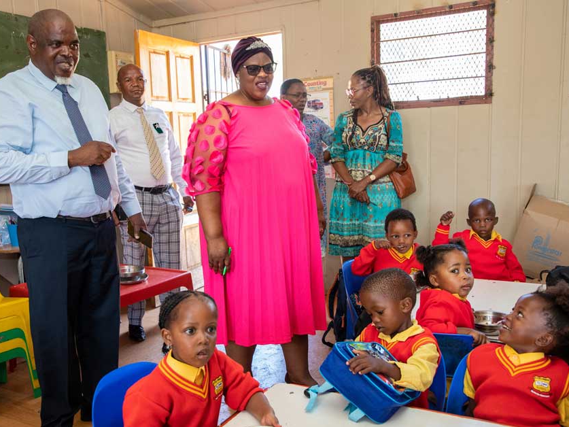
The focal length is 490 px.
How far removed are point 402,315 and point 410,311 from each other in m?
0.04

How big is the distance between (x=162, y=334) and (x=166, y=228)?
232 centimetres

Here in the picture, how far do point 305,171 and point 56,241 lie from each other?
1046 millimetres

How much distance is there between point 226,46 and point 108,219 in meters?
4.14

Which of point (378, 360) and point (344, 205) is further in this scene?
point (344, 205)

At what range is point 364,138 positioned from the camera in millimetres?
3491

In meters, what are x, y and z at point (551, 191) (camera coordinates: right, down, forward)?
(2.10, -0.17, 3.89)

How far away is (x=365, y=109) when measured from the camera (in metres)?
3.53

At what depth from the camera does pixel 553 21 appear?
373cm

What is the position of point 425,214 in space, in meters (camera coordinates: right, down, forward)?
(1.23, 0.01, 4.33)

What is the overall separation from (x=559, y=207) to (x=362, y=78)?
5.77ft

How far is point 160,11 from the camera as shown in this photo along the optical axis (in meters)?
5.06

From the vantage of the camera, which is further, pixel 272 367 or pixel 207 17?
pixel 207 17

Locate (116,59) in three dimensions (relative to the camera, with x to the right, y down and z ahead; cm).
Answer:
(-158, -144, 461)

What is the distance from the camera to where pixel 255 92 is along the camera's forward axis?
1.99 m

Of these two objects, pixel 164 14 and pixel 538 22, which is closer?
pixel 538 22

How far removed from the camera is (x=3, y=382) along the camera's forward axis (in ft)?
9.74

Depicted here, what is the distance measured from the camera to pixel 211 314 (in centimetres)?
135

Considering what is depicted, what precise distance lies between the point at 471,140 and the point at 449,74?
22.9 inches

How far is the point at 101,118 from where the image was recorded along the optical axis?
6.98ft

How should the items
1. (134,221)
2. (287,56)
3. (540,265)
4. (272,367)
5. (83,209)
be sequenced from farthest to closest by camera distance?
(287,56)
(540,265)
(272,367)
(134,221)
(83,209)

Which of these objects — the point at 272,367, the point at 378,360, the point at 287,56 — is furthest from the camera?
the point at 287,56

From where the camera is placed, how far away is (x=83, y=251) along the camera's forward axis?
6.67 ft
